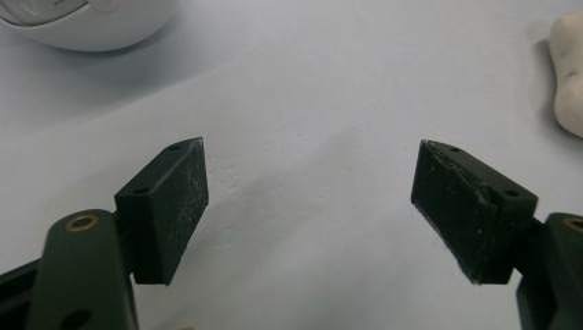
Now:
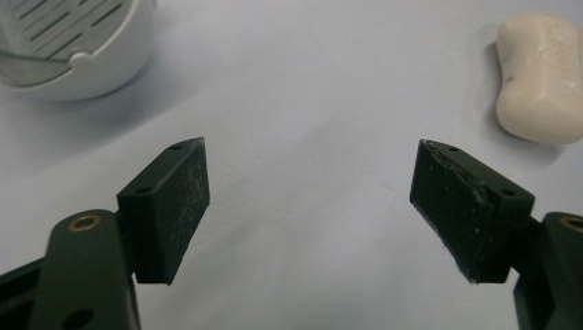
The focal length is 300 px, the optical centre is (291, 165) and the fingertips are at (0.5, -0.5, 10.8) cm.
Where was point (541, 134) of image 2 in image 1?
out of view
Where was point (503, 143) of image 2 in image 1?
[561, 142]
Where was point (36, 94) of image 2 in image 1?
[39, 36]
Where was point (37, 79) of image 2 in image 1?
[44, 16]
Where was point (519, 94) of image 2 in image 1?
out of view
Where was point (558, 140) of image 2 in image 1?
out of view
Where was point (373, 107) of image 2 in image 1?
[421, 94]
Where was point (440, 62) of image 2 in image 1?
[490, 54]
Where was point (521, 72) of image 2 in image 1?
out of view
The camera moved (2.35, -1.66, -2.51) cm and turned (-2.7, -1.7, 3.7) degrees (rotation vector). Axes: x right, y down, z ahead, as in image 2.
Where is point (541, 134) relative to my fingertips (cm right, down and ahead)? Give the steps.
In image 1: out of view, so can't triangulate
Estimated depth ≈ 17.3 cm
Right of the camera ≈ 14.6 cm
Down from the camera ≈ -1.8 cm
From the fingertips = (right, down, depth) − fingertips = (14.6, -1.8, 17.3) − (0.5, -0.5, 10.8) = (14.1, -1.3, 6.5) cm
Between the fingers? no
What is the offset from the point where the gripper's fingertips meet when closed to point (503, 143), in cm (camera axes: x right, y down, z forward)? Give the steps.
In image 1: (561, 142)
Lens distortion: small
With the camera's turn undone = (561, 142) rotated by (2.7, 1.7, -3.7) degrees = (577, 109)
Parallax in x = 577 − 503 = 74 px
Pixels from centre = 577 − 291 = 286 px
Depth = (focal length × move right − pixels from centre × move ahead) / parallax = (300 × 2.35 − 286 × (-2.51)) / 74 = (705 − (-717.86)) / 74 = 1422.86 / 74 = 19.2 cm
Right of the camera ≈ 13.8 cm
Down from the camera ≈ -1.4 cm
From the fingertips = (right, down, depth) − fingertips = (13.8, -1.4, 19.2) − (0.5, -0.5, 10.8) = (13.3, -0.9, 8.4) cm
Between the fingers? no
